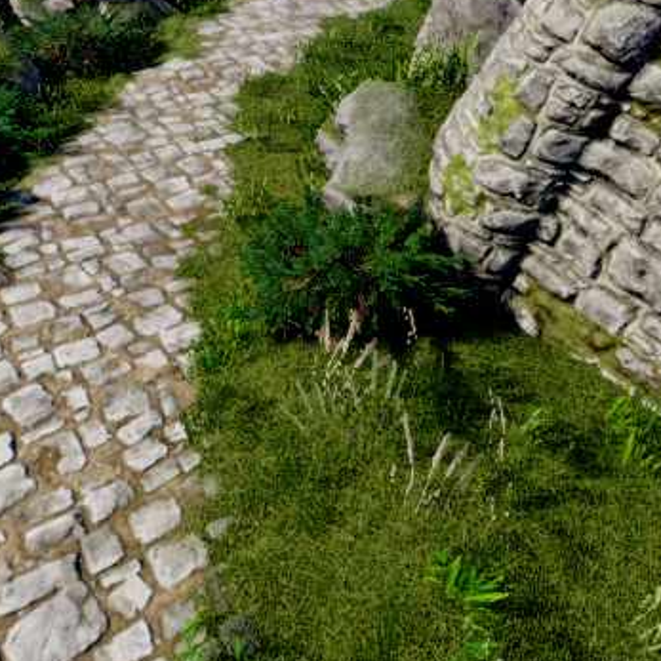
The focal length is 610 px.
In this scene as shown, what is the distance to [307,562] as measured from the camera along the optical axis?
182 inches

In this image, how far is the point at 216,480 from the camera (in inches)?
195

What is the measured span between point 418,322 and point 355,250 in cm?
97

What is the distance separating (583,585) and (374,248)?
333cm

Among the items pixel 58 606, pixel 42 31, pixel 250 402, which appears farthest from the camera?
pixel 42 31

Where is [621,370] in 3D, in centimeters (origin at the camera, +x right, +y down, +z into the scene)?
(283, 38, 565)

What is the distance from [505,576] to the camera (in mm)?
4617

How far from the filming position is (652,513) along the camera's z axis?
196 inches

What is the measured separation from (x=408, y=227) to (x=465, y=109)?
1.34 meters

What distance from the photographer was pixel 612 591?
459 centimetres

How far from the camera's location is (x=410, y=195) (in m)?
6.40

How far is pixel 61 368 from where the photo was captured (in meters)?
5.58

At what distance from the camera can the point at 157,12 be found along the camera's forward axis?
1181 centimetres

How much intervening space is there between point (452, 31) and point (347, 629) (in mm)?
6885

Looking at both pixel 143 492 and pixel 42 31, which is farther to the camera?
pixel 42 31

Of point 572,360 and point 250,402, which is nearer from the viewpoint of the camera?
point 250,402

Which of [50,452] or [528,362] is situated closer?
[50,452]

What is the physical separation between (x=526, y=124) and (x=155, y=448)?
412 centimetres

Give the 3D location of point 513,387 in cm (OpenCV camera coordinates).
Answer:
(173, 51, 561)

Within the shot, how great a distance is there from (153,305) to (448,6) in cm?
501

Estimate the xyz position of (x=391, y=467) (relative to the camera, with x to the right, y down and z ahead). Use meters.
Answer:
(0.53, 1.07, 5.08)

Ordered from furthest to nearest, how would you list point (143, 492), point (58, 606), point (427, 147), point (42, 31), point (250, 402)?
point (42, 31)
point (427, 147)
point (250, 402)
point (143, 492)
point (58, 606)

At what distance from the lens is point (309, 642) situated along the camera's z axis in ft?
14.1
